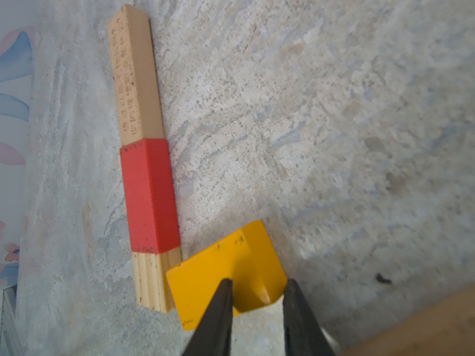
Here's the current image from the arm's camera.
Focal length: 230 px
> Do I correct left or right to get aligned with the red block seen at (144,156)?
Looks like left.
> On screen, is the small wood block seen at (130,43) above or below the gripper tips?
In the image, the small wood block seen at (130,43) is above the gripper tips.
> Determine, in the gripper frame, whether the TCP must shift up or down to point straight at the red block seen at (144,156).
Go up.
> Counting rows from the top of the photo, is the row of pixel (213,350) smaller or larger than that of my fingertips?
The row number is larger for pixel (213,350).
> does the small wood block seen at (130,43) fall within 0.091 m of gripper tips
No
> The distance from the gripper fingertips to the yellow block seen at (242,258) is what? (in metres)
It measures 0.017 m.
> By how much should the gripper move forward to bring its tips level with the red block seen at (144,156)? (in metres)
About 0.054 m, forward only.
